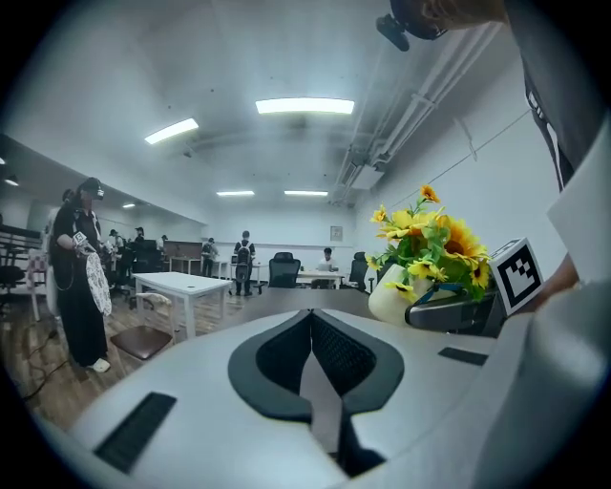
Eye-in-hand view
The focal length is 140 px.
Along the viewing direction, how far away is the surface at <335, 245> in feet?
The surface at <335, 245> lies at roughly 17.3 feet from the camera.
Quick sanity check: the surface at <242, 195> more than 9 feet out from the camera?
Yes
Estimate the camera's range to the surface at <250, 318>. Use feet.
The estimated depth of the surface at <250, 318> from the camera is 2.1 feet.
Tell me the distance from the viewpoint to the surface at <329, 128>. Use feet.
Relative to the camera, the surface at <329, 128> sits at a depth of 7.6 feet.
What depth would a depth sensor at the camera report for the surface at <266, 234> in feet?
The surface at <266, 234> lies at roughly 17.3 feet from the camera.
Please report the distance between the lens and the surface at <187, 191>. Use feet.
The z-distance from the camera to the surface at <187, 191> is 12.4 feet.
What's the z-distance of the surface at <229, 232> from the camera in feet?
The camera sees the surface at <229, 232> at a depth of 17.1 feet.
